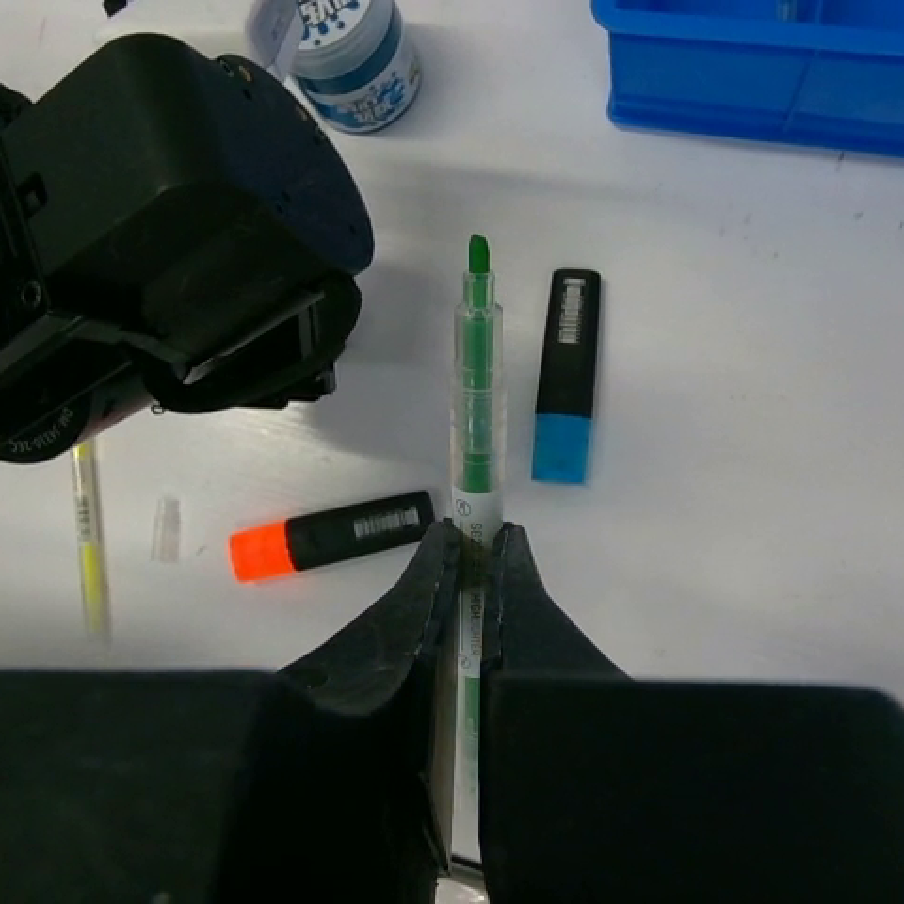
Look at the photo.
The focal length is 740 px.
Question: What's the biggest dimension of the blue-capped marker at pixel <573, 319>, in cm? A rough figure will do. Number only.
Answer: 10

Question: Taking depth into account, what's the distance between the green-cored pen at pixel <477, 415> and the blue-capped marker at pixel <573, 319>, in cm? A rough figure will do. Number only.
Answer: 24

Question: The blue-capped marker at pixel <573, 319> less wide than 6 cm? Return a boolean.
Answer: true

